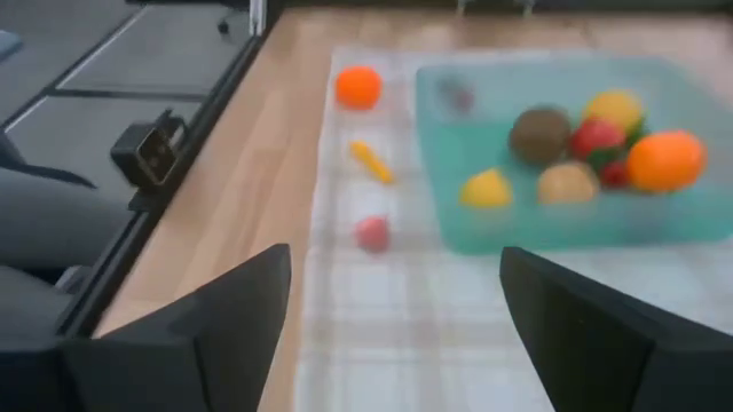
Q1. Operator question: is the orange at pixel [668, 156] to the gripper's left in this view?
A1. nope

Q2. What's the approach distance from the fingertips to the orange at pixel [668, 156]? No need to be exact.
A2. around 0.20 meters

